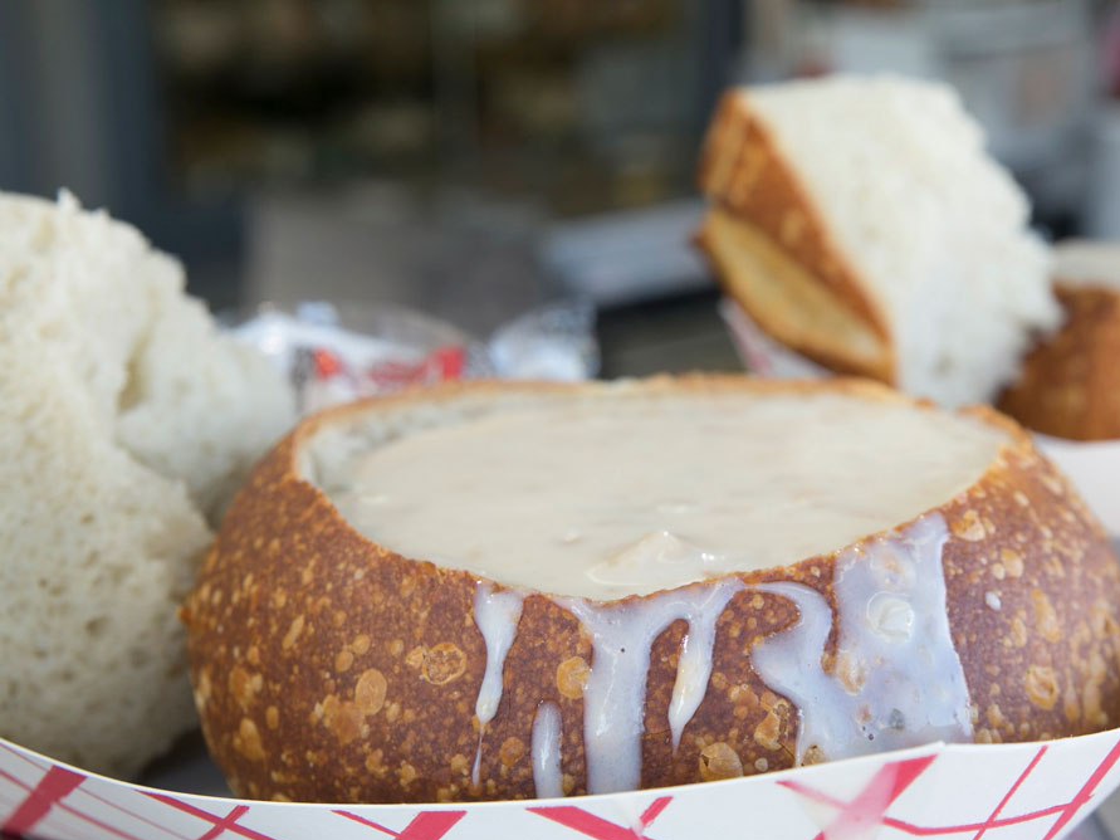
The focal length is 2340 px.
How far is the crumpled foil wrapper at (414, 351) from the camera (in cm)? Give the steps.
Endpoints: (232, 334), (593, 308)
Physical span ≈ 7.7 cm
Span in the image = sqrt((593 - 232)^2 + (334 - 308)^2) = 362 px
Depth = focal length * physical span / span in the image = 2340 * 7.7 / 362 = 49.8 cm
